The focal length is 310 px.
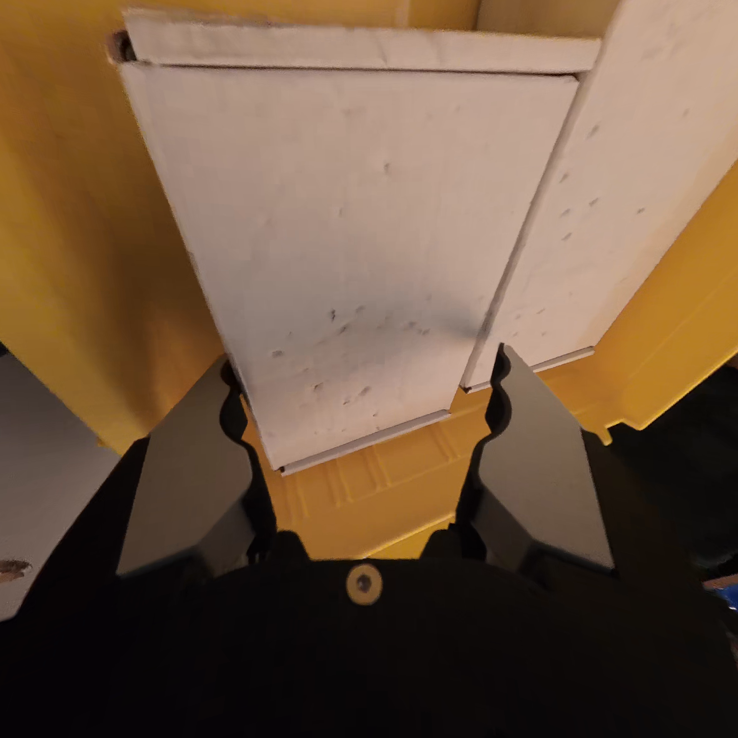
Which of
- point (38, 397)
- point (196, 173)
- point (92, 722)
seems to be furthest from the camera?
point (38, 397)

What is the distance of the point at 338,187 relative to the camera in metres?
0.077

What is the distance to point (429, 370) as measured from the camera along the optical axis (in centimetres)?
14.5

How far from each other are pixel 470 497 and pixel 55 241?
0.397ft

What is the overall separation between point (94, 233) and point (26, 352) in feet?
0.141

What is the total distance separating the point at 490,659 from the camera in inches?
1.67

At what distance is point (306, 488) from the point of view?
166 millimetres

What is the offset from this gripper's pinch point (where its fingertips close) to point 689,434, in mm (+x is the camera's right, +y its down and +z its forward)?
(573, 130, 399)

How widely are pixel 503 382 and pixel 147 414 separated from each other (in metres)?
0.127

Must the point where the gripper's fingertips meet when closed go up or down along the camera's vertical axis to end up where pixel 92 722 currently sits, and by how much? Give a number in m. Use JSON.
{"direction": "down", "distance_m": 0.056}

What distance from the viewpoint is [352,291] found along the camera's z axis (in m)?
0.099

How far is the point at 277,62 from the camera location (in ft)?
0.189

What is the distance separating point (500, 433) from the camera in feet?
0.277

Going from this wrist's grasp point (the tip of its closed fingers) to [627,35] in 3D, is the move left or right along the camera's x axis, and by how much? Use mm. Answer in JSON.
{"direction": "right", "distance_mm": 67}

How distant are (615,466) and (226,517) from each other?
90mm

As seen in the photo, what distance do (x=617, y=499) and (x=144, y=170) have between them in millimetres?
159

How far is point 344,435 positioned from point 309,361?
0.055m

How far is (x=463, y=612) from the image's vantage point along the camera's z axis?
0.047 m

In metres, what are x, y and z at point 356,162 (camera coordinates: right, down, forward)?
(-0.003, -0.050, 0.074)

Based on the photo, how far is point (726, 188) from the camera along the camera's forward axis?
14.8 cm

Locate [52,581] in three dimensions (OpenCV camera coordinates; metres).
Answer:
(-0.055, 0.037, 0.054)

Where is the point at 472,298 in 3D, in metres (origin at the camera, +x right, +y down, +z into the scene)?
(0.041, -0.028, 0.123)

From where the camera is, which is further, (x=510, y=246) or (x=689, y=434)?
(x=689, y=434)

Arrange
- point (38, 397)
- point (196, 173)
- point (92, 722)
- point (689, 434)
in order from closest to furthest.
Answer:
point (92, 722)
point (196, 173)
point (38, 397)
point (689, 434)

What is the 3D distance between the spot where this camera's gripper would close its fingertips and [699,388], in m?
0.646

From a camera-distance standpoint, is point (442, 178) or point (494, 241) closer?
point (442, 178)
